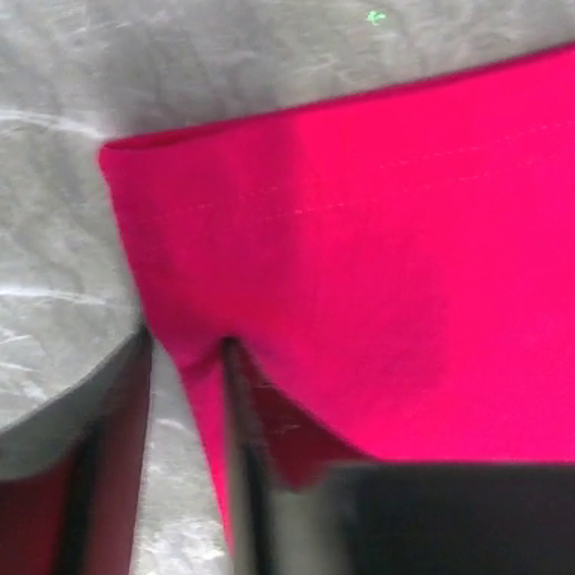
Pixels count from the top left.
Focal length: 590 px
> Measure how far the red cloth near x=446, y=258 is from the gripper's fingertips. Round it.
0.07 m.
